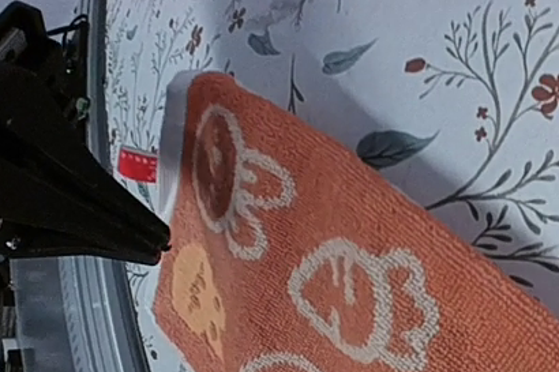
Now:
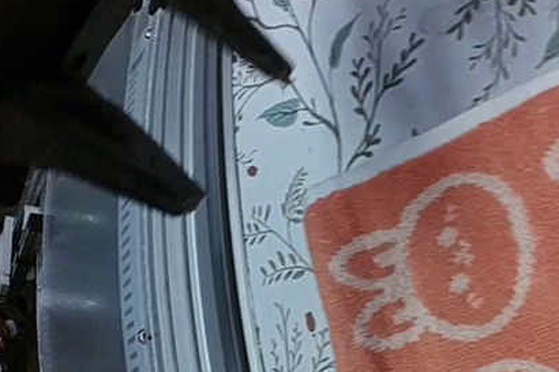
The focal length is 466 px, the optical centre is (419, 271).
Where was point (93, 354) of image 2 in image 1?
out of view
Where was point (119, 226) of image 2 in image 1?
out of view
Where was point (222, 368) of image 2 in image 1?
out of view
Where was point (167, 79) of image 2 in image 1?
hidden
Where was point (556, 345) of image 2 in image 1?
out of view
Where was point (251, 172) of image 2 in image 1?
[153, 355]
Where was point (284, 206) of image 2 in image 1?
out of view
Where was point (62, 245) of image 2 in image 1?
out of view
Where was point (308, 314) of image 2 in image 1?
out of view
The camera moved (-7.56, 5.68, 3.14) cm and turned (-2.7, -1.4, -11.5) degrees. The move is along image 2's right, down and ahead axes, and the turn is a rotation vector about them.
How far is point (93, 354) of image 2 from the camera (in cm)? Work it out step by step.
Match in image 1: out of view, so can't triangulate
Estimated depth ≈ 35.4 cm
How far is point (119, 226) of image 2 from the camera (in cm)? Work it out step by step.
Match in image 1: out of view, so can't triangulate
Estimated depth ≈ 32.2 cm
